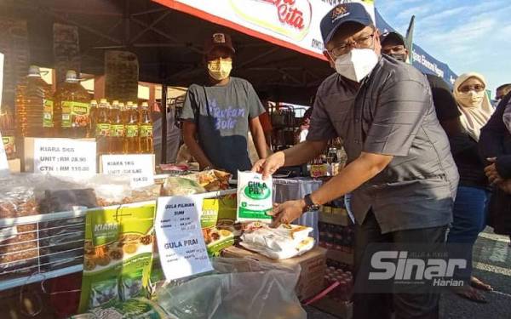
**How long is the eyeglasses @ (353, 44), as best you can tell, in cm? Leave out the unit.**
15.6

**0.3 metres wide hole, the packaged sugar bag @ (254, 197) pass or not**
Yes.

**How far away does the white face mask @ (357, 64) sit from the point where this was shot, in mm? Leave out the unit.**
1523

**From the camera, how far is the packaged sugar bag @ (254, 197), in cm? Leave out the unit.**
165.0

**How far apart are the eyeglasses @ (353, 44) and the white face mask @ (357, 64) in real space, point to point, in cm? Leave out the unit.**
7.6

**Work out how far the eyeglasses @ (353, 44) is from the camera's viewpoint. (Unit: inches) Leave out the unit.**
61.0

